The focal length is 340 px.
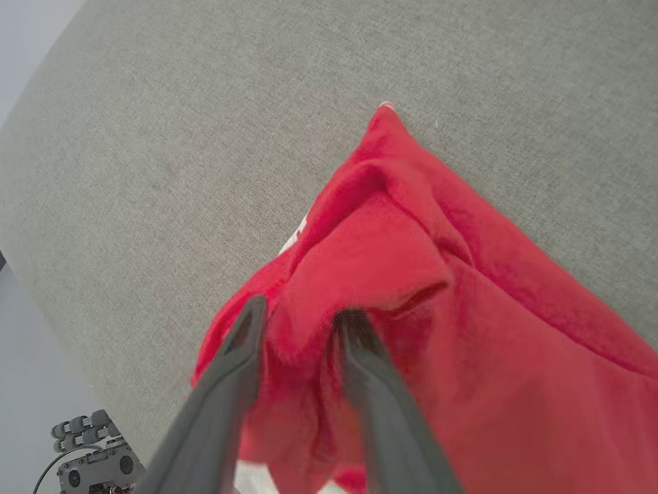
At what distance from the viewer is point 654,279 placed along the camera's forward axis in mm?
141

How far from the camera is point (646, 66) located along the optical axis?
16.7cm

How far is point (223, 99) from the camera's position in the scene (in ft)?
0.822

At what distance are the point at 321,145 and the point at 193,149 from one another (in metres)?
0.101

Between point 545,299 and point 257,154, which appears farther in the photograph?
point 257,154

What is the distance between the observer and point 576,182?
0.527 ft

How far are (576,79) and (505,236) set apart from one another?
84mm

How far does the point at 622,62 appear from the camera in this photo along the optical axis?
0.559 feet

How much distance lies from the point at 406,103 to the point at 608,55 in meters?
0.095

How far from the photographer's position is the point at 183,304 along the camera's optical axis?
212 millimetres

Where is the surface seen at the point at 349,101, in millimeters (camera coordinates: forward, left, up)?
(212, -12, 87)

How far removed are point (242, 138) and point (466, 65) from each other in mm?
141

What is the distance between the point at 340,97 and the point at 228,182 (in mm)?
90

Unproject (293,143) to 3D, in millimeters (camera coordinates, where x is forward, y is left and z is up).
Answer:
(218, 23, 66)

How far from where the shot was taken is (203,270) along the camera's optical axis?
0.215 m

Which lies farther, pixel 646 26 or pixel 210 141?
pixel 210 141

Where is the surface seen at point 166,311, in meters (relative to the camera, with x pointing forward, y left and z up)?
(0.213, 0.107, -0.042)

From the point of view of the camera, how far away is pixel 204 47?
27.3cm

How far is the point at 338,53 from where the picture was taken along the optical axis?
0.225m

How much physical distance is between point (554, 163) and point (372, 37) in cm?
13.1

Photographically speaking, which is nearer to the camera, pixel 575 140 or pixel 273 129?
pixel 575 140
